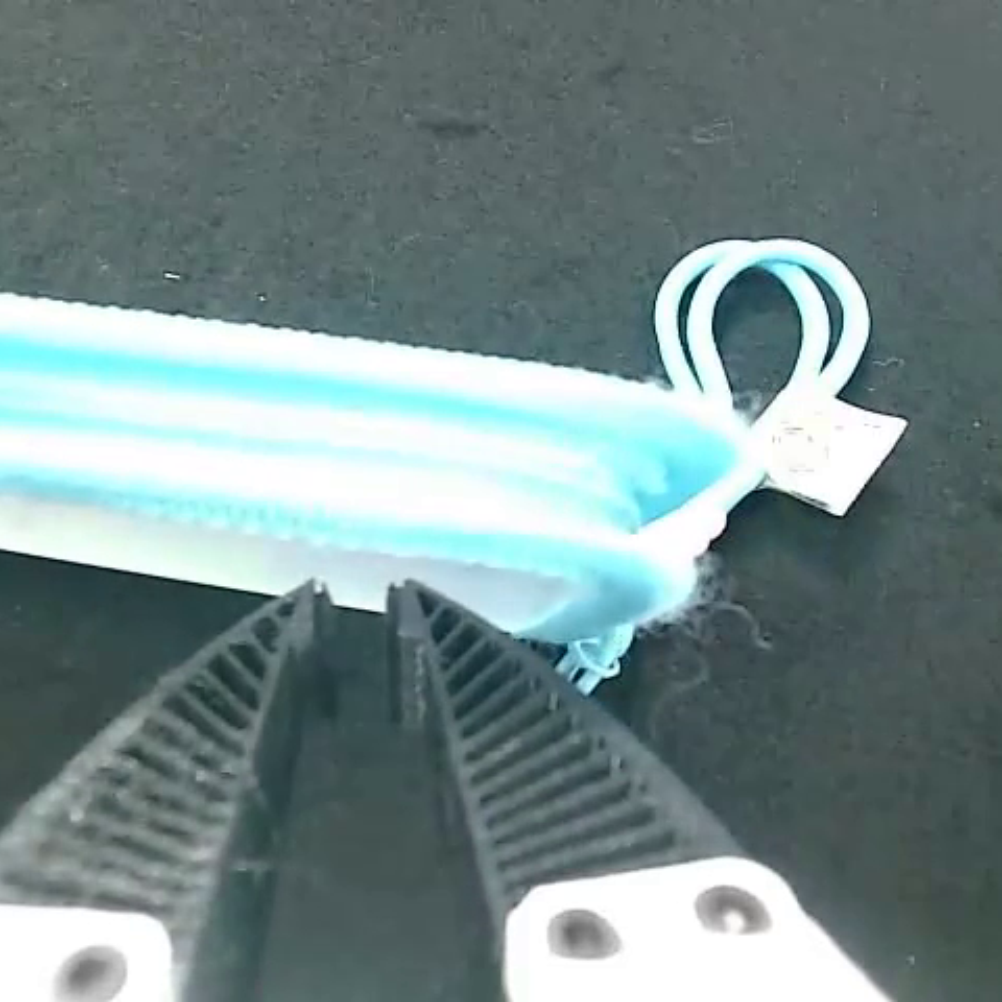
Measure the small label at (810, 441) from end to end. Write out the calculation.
Real size ≈ 2.8 cm
Endpoints: (759, 420), (874, 469)
Size in the image = sqrt((874 - 759)^2 + (469 - 420)^2) = 125 px
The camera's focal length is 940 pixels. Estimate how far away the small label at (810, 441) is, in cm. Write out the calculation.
Distance = focal length * real size / size in the image = 940 * 2.8 / 125 = 21.1 cm
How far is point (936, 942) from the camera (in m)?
0.176
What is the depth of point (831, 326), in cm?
24.2
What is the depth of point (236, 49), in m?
0.288
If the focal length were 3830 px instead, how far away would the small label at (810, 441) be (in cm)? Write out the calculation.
Distance = focal length * real size / size in the image = 3830 * 2.8 / 125 = 85.8 cm
